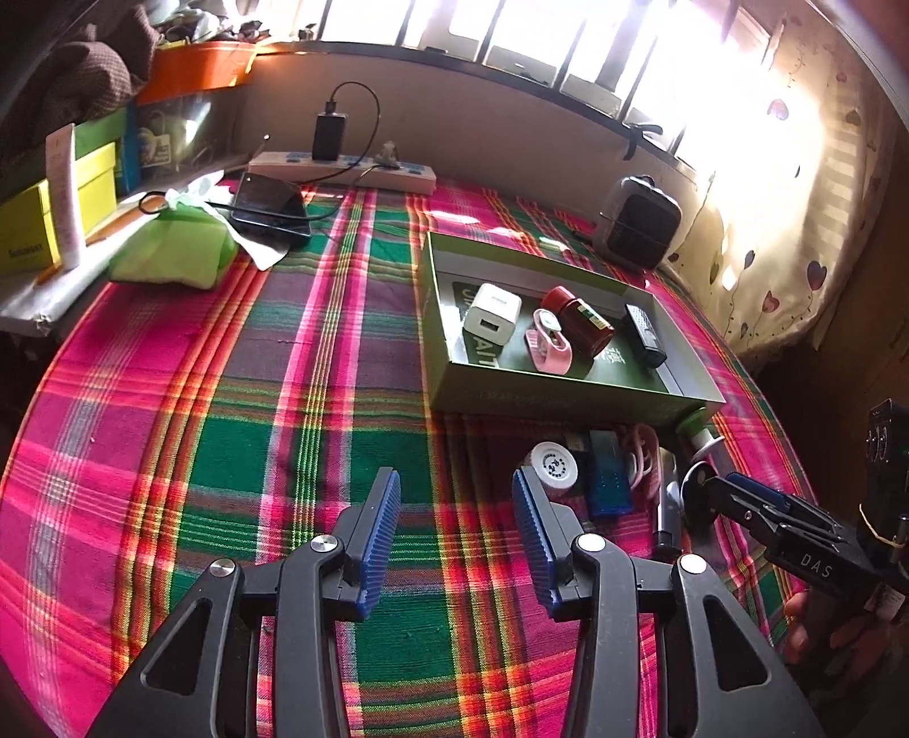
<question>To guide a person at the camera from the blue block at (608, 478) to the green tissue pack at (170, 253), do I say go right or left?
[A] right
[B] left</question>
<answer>B</answer>
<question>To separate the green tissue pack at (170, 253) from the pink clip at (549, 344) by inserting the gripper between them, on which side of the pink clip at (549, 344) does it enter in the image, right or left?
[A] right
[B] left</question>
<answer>B</answer>
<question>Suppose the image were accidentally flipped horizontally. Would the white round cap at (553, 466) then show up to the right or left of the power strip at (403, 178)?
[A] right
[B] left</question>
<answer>B</answer>
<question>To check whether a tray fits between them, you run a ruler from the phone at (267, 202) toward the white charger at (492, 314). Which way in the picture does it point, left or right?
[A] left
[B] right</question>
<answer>B</answer>
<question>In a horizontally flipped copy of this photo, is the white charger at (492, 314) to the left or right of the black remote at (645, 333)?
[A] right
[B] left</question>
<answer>A</answer>
